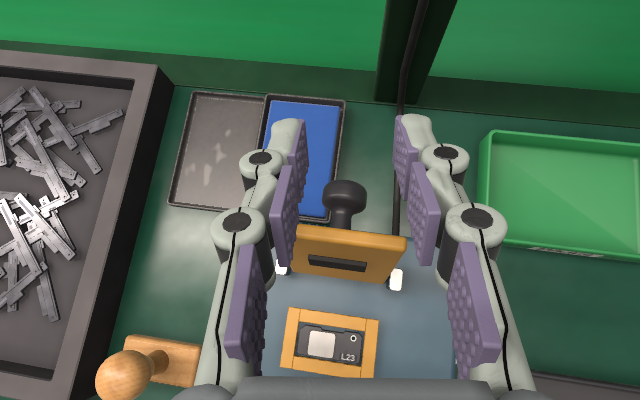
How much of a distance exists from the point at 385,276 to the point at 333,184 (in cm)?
7.0

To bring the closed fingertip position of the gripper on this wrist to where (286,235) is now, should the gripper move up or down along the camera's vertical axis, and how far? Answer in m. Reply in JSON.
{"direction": "down", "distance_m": 0.024}

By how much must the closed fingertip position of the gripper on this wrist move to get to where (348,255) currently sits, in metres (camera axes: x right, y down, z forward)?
(0.002, 0.040, 0.038)

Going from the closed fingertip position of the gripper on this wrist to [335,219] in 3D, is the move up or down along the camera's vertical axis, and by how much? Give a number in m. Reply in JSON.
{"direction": "down", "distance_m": 0.023}

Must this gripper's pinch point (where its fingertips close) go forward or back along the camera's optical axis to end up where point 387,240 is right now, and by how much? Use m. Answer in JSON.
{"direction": "forward", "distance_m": 0.020}

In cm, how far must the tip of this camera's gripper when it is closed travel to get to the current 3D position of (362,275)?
9.8

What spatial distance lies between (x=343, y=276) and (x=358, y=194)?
7.5cm

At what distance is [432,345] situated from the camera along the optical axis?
231mm

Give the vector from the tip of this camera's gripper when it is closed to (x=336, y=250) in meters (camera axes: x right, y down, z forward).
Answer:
(-0.004, 0.037, 0.033)

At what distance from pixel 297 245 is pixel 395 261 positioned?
0.155 feet

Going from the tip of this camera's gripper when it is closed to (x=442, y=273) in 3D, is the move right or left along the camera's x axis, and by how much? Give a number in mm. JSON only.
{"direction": "right", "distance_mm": 23}

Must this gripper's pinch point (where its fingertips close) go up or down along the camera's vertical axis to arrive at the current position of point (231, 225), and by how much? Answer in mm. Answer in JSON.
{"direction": "down", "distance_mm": 20}

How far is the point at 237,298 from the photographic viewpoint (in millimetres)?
80

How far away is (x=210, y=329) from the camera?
8.1 centimetres

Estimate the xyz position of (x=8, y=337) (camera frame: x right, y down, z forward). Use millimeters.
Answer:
(-252, 111, 297)

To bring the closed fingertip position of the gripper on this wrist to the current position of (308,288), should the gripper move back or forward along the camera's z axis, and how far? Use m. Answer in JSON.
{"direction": "forward", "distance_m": 0.105}

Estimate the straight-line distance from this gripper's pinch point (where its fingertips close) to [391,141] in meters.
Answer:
0.197

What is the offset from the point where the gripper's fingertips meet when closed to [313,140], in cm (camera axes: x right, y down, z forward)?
(-1.7, -3.8, 17.6)

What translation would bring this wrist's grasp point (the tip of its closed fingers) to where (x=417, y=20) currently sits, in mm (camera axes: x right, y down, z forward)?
(46, -93, 78)

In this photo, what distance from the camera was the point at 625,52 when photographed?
13.40 inches
